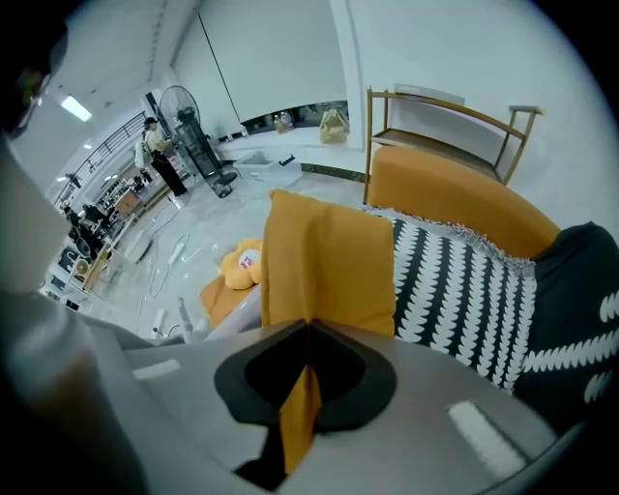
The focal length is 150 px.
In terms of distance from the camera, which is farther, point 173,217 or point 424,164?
point 173,217

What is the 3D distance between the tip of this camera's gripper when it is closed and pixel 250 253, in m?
0.615

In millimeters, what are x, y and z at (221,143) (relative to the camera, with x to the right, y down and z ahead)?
(-1548, -1909, 2159)

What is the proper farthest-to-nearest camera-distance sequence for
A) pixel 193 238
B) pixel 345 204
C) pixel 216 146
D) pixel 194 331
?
pixel 216 146 > pixel 193 238 > pixel 345 204 > pixel 194 331

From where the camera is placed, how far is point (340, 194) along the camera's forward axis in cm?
109.0

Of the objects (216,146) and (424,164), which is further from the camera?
(216,146)

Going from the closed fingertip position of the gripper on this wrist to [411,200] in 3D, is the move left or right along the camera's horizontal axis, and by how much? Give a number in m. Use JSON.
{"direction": "right", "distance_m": 0.285}

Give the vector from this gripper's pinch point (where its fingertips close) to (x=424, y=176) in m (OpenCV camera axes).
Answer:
(0.282, -0.217, 0.161)

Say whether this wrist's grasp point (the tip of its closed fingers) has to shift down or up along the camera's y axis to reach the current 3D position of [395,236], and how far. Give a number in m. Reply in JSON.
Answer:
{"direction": "up", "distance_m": 0.079}

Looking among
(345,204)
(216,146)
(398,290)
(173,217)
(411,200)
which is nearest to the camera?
(398,290)

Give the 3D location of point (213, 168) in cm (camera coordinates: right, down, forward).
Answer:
(-165.2, -139.7, 218.4)

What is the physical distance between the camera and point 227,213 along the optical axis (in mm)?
1298

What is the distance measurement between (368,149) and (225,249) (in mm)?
929

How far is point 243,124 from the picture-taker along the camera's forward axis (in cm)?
165.8

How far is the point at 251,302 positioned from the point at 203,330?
267mm

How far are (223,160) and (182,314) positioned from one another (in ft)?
9.537

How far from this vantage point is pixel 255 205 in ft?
4.111

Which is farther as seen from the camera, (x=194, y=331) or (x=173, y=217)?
(x=173, y=217)

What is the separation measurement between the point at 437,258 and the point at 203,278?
118.8cm

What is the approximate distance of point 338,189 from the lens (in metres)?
1.133

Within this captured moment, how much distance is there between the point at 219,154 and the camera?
2.314 meters

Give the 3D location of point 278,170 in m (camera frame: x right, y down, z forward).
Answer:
(-0.235, -0.644, 1.146)

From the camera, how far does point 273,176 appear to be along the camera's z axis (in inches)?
44.86

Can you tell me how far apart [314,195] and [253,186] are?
0.718m

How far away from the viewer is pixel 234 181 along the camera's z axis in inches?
69.57

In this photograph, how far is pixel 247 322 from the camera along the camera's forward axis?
38.8 cm

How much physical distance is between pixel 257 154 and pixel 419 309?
1.942 metres
